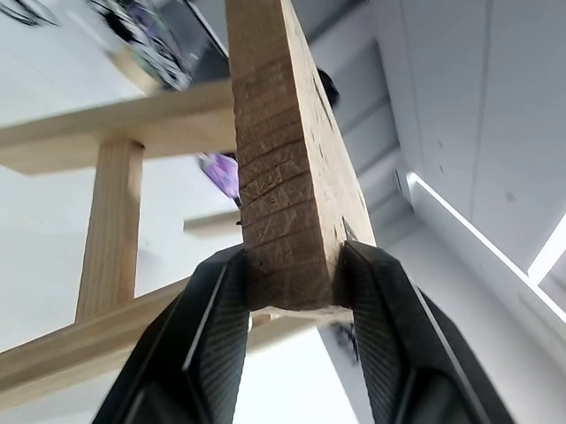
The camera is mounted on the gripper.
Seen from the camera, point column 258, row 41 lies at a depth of twelve centimetres.
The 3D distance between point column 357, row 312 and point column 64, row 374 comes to thirteen centimetres.
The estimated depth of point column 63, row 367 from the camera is eleven centimetres.
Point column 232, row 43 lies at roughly thirteen centimetres from the camera.
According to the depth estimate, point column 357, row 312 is eight centimetres from the camera.
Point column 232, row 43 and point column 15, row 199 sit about twenty-six centimetres from each other.
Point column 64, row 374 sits twelve centimetres from the camera.
